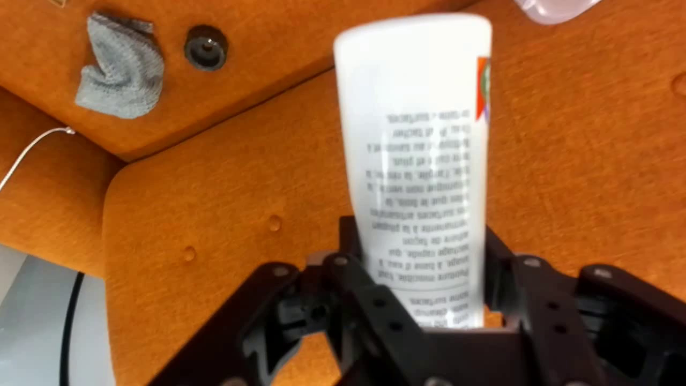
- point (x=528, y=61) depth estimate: 512mm
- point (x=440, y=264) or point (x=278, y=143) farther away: point (x=278, y=143)
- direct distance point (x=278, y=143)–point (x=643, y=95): 487mm
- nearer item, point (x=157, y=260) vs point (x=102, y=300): point (x=157, y=260)
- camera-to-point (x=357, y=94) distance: 125mm
